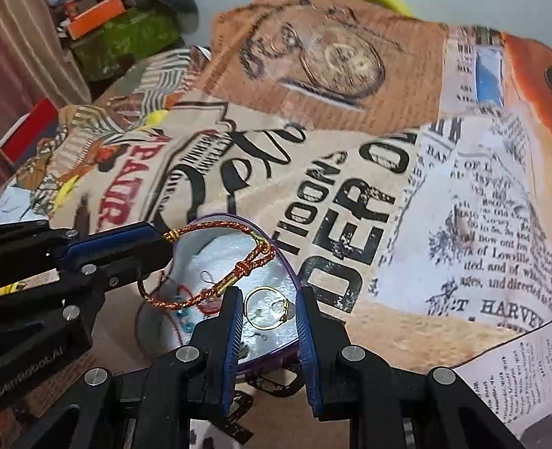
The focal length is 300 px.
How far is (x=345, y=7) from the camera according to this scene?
0.418 meters

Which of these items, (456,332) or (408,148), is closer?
(456,332)

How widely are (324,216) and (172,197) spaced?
121mm

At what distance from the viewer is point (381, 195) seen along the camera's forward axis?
0.206 metres

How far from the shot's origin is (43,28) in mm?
971

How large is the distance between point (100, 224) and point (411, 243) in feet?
0.809

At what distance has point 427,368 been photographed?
12.1 cm

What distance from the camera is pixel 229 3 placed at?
1.153 metres

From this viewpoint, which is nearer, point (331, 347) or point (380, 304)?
point (331, 347)

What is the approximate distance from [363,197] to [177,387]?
0.177 meters

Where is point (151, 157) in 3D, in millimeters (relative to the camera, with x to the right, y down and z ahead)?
(-115, -62, 258)

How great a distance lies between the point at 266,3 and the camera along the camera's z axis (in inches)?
15.92

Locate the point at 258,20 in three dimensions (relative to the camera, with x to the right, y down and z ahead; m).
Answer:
(-0.024, -0.319, 0.392)

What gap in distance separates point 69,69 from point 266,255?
5.769ft

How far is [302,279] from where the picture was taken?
18.7 cm

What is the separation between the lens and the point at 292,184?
0.724 ft

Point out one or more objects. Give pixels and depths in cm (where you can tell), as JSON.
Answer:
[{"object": "box", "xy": [225, 261], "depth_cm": 18.1}, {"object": "thin gold ring", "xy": [267, 307]}]

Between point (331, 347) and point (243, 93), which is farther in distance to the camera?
point (243, 93)
